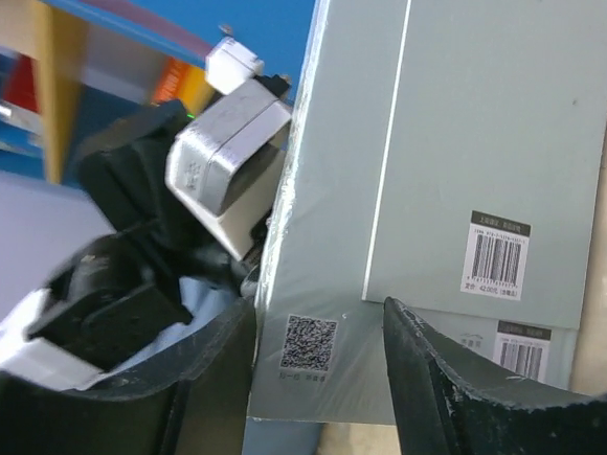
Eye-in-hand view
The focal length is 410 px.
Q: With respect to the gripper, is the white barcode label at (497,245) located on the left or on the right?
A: Right!
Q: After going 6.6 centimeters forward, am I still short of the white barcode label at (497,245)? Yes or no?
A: No
